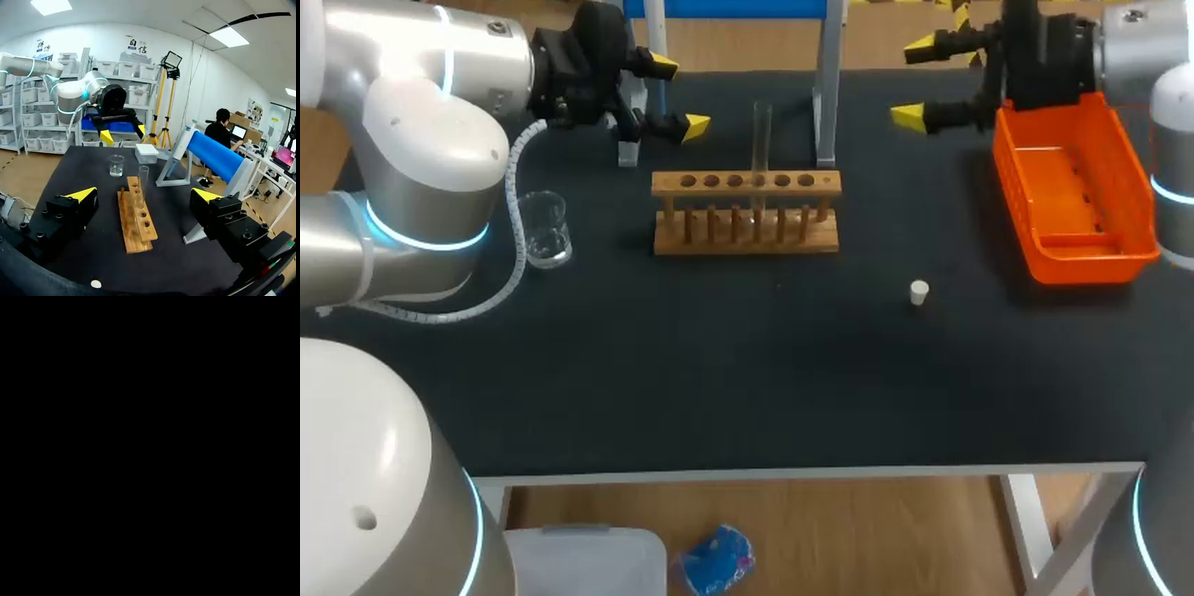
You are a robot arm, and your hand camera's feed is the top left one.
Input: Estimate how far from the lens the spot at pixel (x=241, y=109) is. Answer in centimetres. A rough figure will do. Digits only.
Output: 308
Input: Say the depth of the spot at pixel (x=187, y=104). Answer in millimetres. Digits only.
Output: 2614
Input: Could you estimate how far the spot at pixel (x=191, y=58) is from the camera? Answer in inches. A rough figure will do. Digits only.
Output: 87
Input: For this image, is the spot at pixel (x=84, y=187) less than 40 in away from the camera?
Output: yep
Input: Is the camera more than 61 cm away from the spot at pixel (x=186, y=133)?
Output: nope
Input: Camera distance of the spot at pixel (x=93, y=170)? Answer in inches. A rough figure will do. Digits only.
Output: 22
